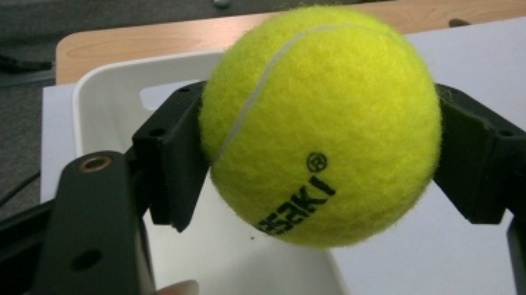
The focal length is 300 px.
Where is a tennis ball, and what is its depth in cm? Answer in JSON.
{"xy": [320, 116], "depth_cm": 6.9}
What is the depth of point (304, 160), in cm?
7.2
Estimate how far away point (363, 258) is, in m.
0.23
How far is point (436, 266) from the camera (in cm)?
23.1
